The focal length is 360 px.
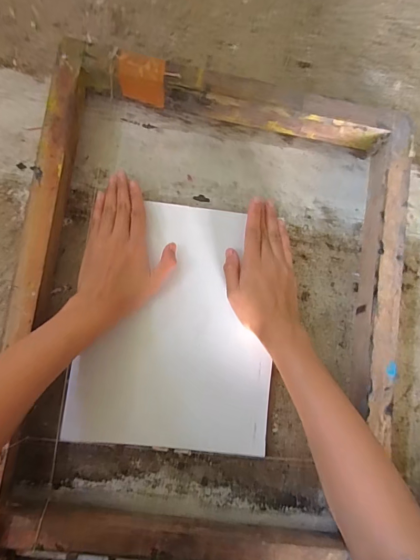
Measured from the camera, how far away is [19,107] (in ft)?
1.435

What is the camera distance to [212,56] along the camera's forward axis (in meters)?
0.493

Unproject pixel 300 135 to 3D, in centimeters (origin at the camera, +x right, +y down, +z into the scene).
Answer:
(10.8, -17.0, 47.3)

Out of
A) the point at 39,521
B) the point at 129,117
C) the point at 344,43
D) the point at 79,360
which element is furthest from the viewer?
the point at 344,43

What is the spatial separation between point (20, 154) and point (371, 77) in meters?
0.457

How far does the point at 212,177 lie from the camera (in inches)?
18.08

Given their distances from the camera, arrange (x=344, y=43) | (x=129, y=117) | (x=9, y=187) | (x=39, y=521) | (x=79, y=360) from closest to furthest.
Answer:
1. (x=39, y=521)
2. (x=79, y=360)
3. (x=9, y=187)
4. (x=129, y=117)
5. (x=344, y=43)

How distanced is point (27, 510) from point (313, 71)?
0.607 m

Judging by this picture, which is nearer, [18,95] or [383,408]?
[383,408]

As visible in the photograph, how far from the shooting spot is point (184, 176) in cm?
45.3

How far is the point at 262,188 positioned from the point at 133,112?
17.9 cm

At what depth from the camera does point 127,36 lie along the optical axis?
1.573 feet

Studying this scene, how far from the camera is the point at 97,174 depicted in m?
0.435

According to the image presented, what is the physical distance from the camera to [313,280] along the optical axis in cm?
45.0

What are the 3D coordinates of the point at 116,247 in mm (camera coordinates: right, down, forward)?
(-97, -31, 376)

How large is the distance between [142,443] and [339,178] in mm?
397

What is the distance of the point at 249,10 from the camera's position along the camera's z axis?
0.512 metres

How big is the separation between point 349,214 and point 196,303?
0.745 feet

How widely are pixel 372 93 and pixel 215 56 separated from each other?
0.210 metres

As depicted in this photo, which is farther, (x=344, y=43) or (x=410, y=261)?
(x=344, y=43)

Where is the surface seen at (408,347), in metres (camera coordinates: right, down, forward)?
(0.240, 0.086, 0.451)

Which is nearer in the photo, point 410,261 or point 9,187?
point 9,187

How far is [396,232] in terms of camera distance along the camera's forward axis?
42.2 centimetres
